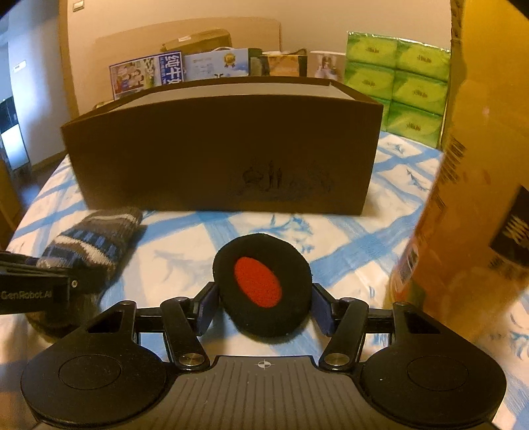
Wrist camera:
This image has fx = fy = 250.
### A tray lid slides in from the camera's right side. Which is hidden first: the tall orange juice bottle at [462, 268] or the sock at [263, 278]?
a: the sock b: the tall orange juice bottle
b: the tall orange juice bottle

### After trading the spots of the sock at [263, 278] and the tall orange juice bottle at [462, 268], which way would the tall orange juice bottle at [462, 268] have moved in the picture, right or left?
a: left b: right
a: left

